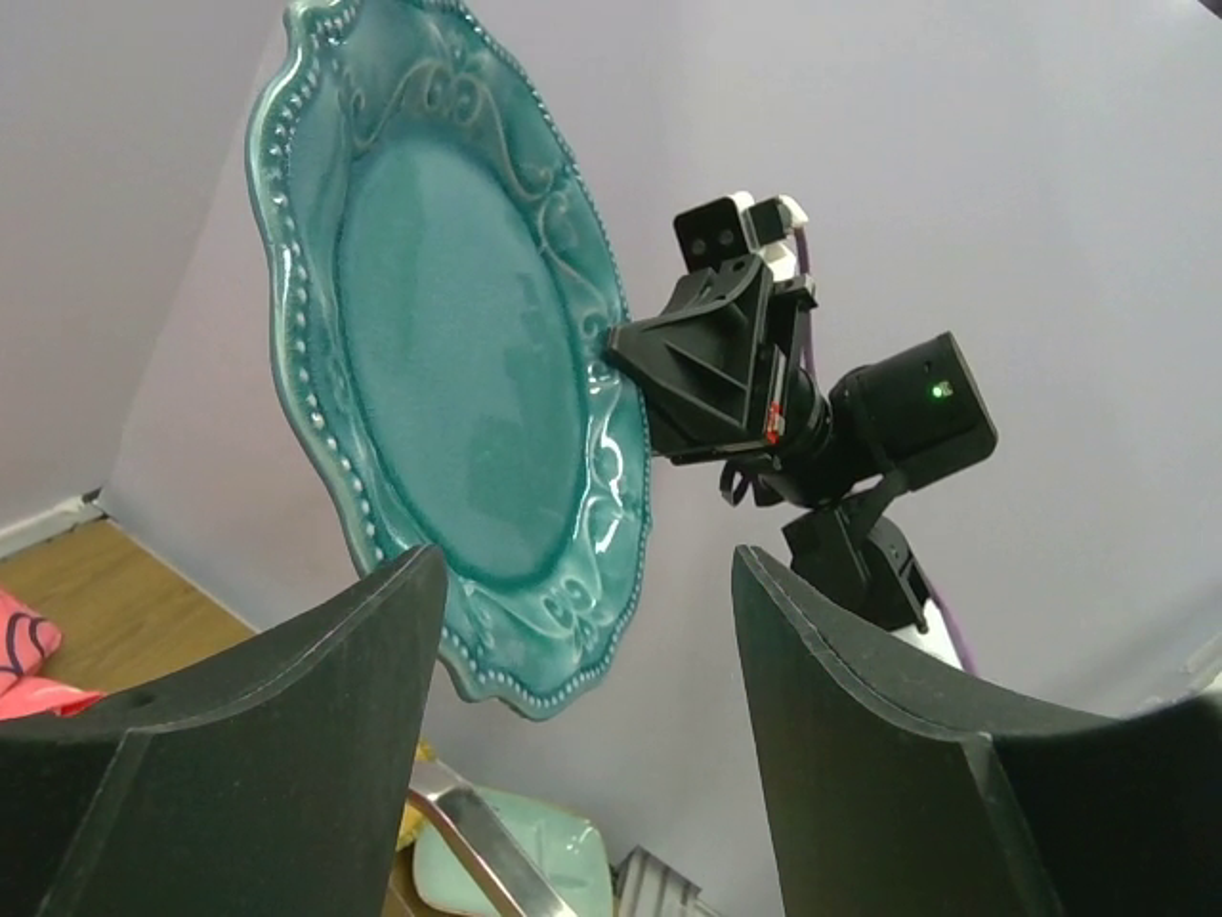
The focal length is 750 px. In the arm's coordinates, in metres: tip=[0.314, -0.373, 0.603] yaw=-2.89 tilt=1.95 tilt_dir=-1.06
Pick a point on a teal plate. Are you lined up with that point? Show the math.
Teal plate: pixel (447, 295)
Going straight down, the gripper lands at: (484, 700)
Error right in the picture: about -0.056 m
Error up in the picture: about 0.097 m
Picture right, in the arm's axes = (cos(yaw), sin(yaw)) = (cos(-2.89), sin(-2.89)) = (-0.969, -0.249)
Picture up, in the arm's axes = (-sin(yaw), cos(yaw)) = (0.249, -0.969)
Move = error right * picture right + error up * picture up = -0.056 * (-0.969, -0.249) + 0.097 * (0.249, -0.969) = (0.078, -0.080) m
Target = tip + move = (0.314, -0.373) + (0.078, -0.080) = (0.392, -0.453) m
Distance to move = sqrt(0.078^2 + (-0.080)^2) = 0.112 m
Lined up (within 0.02 m)? 0.112 >= 0.02, so no
